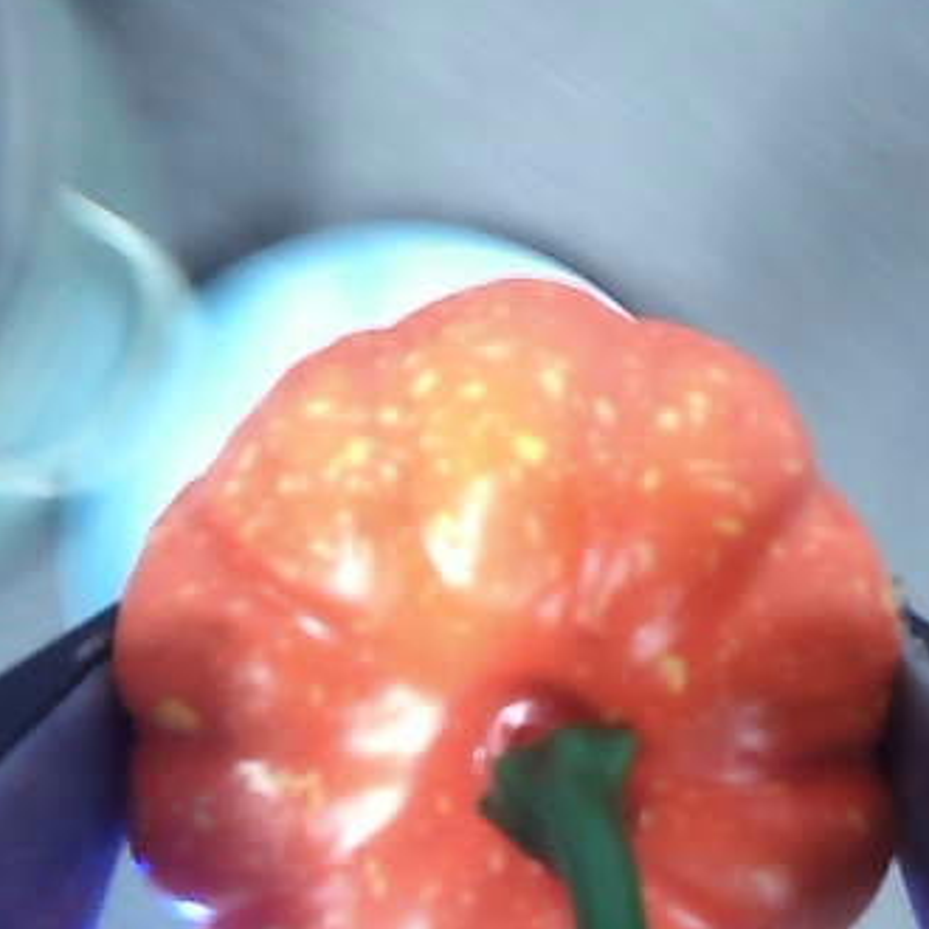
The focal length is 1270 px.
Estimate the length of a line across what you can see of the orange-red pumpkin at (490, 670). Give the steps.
Actual size ≈ 6.8 cm
Endpoints: (116, 670), (893, 670)
Size in pixels = 893 − 116 = 777 px
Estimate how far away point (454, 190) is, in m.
0.425
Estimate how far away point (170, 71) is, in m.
0.422
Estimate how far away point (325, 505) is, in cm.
10.4
